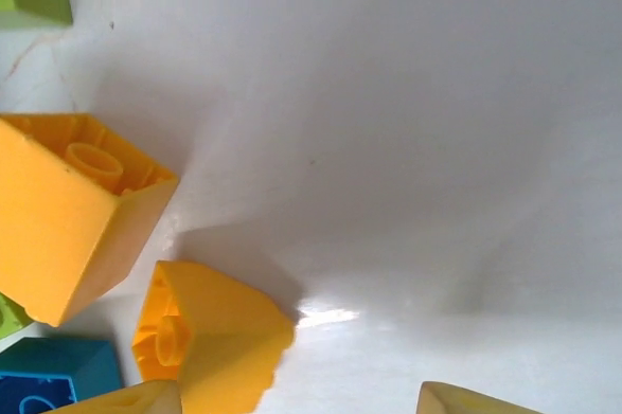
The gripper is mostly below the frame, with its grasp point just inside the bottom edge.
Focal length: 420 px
Along the gripper's forward direction, how far do the fingertips have left to the small orange brick located at (211, 347)? (Unit: mm) -> 11 millimeters
What planar move lines the claw up with the small orange brick located at (211, 347), no forward motion? (Unit: mm) -> Left 21 millimeters, up 6 millimeters
To point directly at the larger orange brick located at (57, 212), which way does the arm need to shift in the wrist camera view, upward or downward? -> Up
whats the distance gripper tips -> the blue brick located at (41, 384)
(Unit: mm) -> 81 millimeters
gripper pushed 30 millimeters where it points... still short of the larger orange brick located at (57, 212)? -> No
how far sideways is the larger orange brick located at (57, 212) from the tool tip
(Unit: mm) -> Left 53 millimeters
